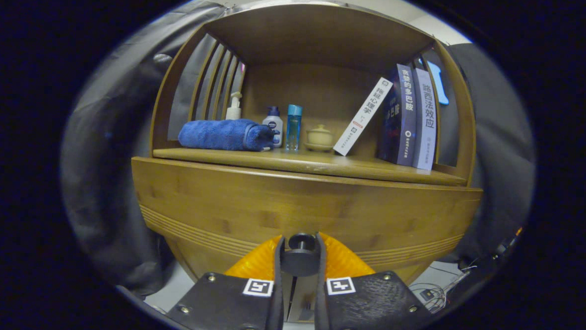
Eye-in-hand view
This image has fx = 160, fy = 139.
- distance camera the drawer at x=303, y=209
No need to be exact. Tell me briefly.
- That's 7 inches.
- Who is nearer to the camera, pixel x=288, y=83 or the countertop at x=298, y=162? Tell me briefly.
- The countertop at x=298, y=162 is in front.
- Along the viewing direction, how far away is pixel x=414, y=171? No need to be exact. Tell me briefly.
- I'd estimate 7 inches.
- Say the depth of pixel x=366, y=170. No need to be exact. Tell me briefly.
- Roughly 7 inches.
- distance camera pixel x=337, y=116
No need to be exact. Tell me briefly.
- I'd say 19 inches.
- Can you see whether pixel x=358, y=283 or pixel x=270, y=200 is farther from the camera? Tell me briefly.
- That's pixel x=270, y=200.
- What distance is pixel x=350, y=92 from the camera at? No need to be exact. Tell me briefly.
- About 18 inches.
